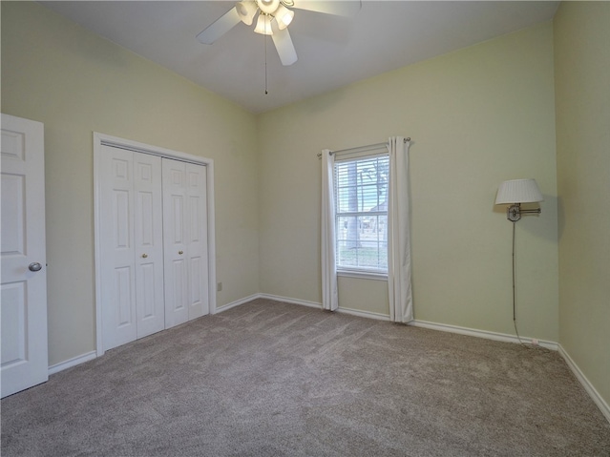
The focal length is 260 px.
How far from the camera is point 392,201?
3023 millimetres

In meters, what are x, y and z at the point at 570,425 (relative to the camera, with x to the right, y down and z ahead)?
(1.56, 1.16, 1.53)

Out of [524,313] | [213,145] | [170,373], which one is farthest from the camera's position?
[213,145]

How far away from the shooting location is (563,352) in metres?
2.26

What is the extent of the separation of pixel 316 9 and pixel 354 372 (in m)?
2.73

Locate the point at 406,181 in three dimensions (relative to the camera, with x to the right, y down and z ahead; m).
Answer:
(1.16, -0.54, 2.98)

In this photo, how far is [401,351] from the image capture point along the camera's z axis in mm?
2438

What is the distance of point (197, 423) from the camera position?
5.21 feet

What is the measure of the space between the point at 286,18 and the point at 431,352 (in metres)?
3.02

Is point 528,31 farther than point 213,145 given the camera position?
No

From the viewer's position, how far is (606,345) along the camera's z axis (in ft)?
5.27

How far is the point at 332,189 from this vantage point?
348 centimetres

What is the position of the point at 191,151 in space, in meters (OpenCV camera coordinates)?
(-1.43, -0.97, 3.28)

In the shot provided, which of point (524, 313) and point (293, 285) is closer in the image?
point (524, 313)

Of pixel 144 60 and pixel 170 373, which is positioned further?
pixel 144 60

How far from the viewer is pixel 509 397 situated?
1.77m

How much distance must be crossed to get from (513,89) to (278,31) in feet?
7.48

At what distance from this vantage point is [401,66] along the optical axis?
120 inches

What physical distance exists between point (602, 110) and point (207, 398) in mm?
3190

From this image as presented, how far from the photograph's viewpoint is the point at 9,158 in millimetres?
1870

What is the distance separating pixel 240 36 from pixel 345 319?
10.7 ft

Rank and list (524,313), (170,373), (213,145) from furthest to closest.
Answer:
1. (213,145)
2. (524,313)
3. (170,373)

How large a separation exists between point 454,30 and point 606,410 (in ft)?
10.3
